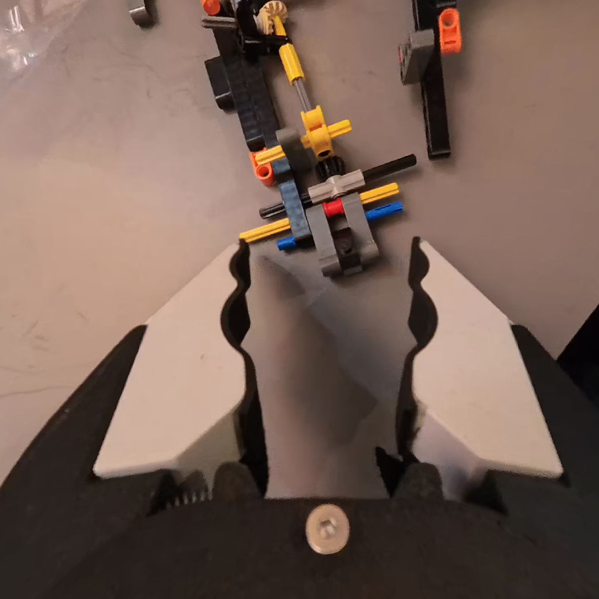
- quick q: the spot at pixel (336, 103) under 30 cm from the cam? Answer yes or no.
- yes
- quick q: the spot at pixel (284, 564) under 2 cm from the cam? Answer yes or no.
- no
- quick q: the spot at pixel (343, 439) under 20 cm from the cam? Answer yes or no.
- yes
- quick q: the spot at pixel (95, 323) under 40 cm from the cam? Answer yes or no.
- yes
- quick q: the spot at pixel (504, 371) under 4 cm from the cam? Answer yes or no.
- no
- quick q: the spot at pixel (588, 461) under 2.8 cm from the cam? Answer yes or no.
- no
